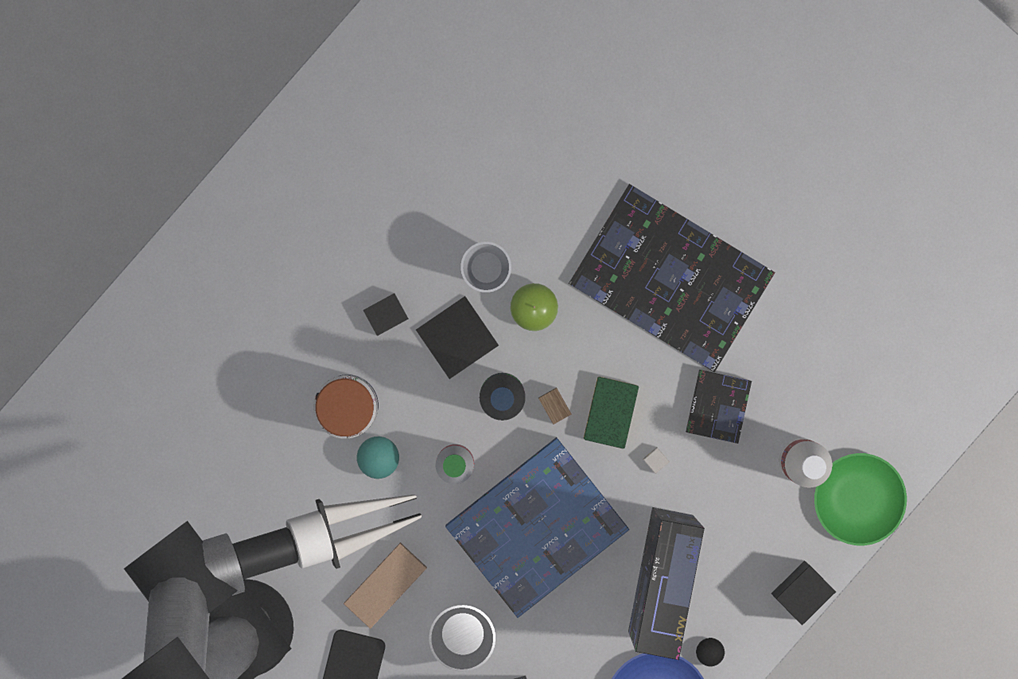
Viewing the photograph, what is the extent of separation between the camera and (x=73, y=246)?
608.7cm

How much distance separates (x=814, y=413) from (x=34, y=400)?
1.04m

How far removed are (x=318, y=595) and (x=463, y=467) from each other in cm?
28.3

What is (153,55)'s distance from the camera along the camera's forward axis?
608.5 centimetres

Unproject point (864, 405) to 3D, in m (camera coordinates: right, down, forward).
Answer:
(0.474, 0.088, 5.469)

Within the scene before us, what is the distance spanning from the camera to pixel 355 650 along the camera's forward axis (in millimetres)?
5463

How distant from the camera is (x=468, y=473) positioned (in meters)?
5.39

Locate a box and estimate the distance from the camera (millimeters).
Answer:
(666, 583), 5148 millimeters

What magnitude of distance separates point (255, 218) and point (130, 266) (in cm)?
17.9

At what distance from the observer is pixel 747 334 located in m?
5.47

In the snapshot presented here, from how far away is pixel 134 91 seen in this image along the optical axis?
239.57 inches

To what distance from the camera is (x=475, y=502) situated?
214.25 inches

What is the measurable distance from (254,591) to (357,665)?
6.74 inches

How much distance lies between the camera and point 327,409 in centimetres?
535.5

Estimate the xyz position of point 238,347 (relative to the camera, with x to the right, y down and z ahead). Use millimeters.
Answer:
(-360, 11, 5468)

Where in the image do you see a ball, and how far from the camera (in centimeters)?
[378,457], 541.2 centimeters
